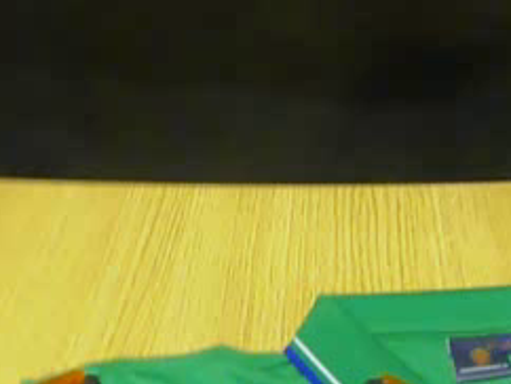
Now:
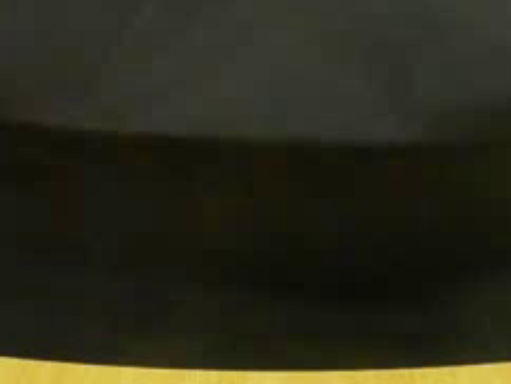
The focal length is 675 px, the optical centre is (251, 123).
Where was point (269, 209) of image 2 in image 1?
[206, 6]
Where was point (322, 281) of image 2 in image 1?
[273, 85]
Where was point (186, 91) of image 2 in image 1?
out of view
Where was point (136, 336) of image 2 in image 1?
[89, 150]
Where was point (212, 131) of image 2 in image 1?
out of view
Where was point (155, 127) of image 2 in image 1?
out of view
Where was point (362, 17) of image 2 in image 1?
out of view
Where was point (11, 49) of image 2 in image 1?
out of view
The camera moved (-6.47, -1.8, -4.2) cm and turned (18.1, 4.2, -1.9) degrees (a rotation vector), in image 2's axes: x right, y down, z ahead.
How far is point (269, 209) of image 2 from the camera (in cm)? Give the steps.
Same point in image 1: (206, 6)
Lens distortion: too large to triangulate
Estimated depth ≈ 42.4 cm
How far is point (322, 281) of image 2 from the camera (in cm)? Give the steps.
Same point in image 1: (273, 85)
Lens distortion: too large to triangulate
Estimated depth ≈ 43.7 cm
